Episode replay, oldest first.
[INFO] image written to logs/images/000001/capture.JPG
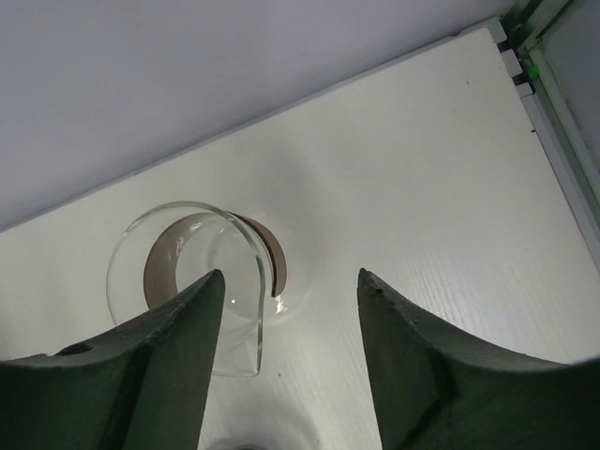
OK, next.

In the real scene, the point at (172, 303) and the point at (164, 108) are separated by 0.16 m, point to point.
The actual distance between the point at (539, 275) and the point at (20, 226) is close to 0.42 m.
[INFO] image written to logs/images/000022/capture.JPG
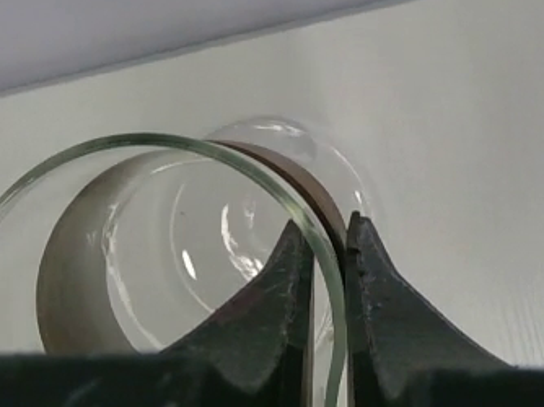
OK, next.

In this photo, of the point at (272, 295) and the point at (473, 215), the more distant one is the point at (473, 215).
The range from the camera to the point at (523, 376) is 0.03 m.
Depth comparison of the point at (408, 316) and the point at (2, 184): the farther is the point at (2, 184).
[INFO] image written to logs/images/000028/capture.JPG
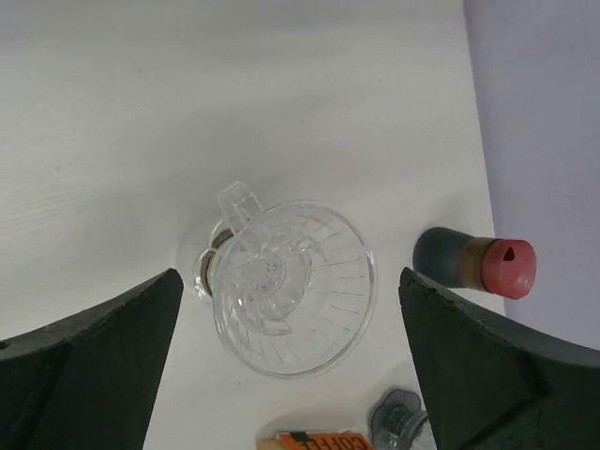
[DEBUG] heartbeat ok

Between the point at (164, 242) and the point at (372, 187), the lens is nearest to the point at (164, 242).
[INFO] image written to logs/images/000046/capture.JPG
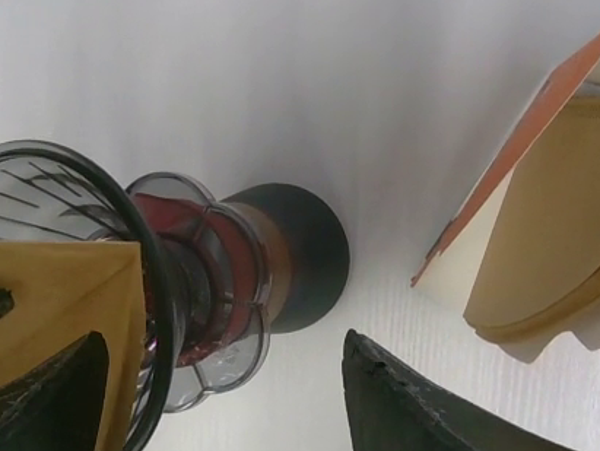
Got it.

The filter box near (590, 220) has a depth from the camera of 0.23 m.
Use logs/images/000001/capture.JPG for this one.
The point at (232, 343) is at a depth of 0.28 m.
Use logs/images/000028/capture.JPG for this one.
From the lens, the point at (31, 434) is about 0.07 m away.
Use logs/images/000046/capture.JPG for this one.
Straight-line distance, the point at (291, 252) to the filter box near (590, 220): 0.13 m.
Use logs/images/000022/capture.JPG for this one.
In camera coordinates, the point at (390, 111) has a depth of 0.35 m.
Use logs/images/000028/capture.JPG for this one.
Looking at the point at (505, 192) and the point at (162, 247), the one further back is the point at (505, 192).
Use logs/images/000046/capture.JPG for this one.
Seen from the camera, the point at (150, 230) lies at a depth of 0.15 m.
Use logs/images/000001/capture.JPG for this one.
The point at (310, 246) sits 0.28 m from the camera.
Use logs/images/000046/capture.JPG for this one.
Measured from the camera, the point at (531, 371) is 0.31 m away.
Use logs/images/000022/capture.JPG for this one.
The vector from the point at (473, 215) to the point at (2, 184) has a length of 0.28 m.
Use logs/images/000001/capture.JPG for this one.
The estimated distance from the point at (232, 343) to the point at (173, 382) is 0.20 m.
